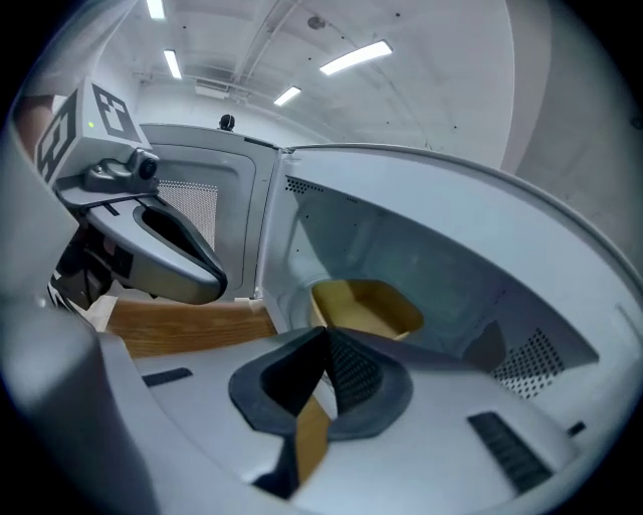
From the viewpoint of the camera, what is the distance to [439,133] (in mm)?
2809

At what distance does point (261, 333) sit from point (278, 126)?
5.98 meters

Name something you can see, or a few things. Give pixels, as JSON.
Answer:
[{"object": "tan food container", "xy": [364, 307]}]

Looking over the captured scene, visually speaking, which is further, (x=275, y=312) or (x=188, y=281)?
(x=275, y=312)

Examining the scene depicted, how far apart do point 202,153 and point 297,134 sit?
6.00m

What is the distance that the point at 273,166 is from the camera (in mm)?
158

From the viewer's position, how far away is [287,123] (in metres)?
4.08

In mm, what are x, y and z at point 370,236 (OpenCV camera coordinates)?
(107, -40, 353)

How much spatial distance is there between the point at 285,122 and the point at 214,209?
19.529 ft

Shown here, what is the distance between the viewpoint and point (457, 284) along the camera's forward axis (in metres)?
0.23

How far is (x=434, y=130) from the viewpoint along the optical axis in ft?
9.23

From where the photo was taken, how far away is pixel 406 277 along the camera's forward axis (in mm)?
321

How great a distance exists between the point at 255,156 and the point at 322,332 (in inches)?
7.30

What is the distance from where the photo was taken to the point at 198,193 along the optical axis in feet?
0.45

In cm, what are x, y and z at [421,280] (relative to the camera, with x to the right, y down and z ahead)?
(20.8, 5.8, 29.4)

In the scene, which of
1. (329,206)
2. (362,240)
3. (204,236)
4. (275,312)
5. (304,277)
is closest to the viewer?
(204,236)

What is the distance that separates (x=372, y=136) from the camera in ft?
15.23

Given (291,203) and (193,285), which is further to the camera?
(291,203)
